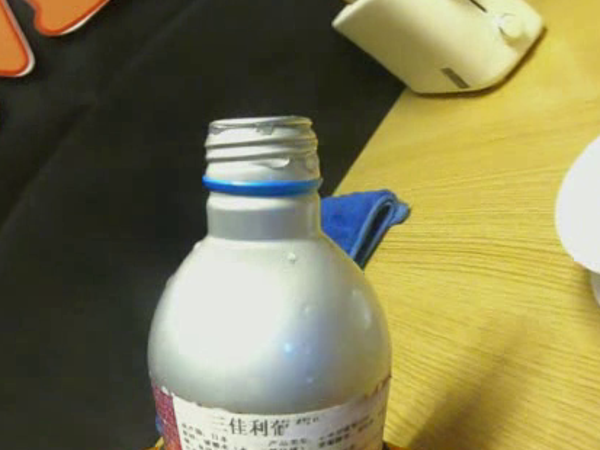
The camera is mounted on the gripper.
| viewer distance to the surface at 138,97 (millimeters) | 405 |
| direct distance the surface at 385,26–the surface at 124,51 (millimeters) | 245 |
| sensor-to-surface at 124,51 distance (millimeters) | 391 |
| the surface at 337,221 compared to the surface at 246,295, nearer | surface at 246,295 |
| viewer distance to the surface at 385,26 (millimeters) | 393 |
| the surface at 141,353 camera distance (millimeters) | 444 |
